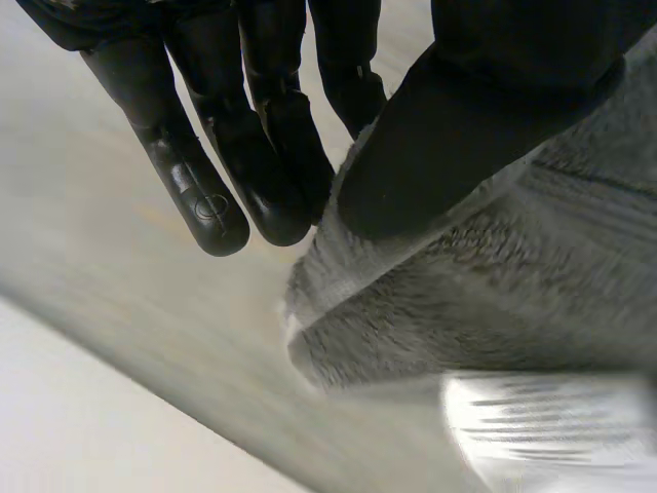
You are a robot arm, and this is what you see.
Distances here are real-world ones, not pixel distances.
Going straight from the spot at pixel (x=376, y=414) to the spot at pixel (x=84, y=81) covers sixty-two centimetres.
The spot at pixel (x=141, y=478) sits fifty-one centimetres from the camera.
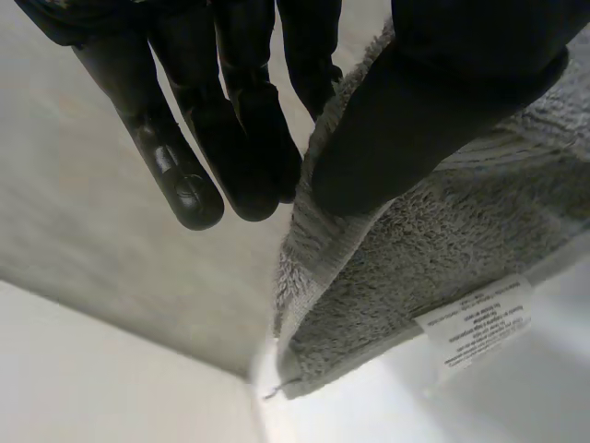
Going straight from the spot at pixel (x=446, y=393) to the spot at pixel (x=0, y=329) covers fifty-two centimetres.
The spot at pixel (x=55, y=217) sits fifty-three centimetres from the camera.
